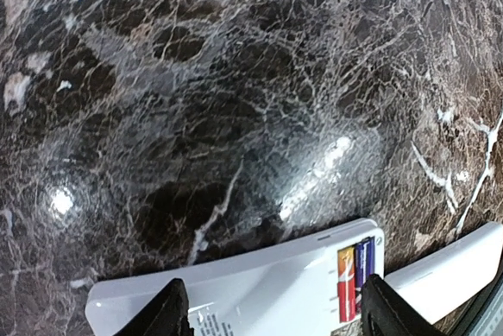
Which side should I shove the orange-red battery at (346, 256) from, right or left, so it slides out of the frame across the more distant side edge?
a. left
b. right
b. right
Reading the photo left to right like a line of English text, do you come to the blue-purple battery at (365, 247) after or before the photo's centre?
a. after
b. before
a. after
